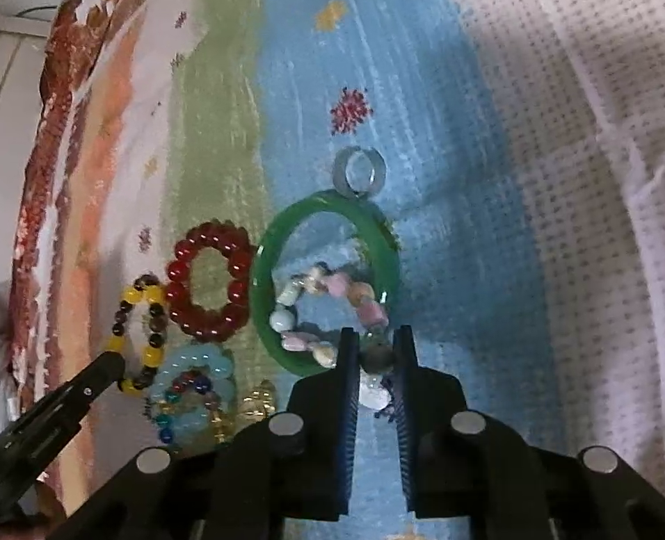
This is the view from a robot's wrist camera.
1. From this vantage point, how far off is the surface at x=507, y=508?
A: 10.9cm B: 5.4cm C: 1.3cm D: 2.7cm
B
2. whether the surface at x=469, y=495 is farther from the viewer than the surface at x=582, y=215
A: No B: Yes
A
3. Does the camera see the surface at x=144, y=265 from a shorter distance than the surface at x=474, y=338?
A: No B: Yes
A
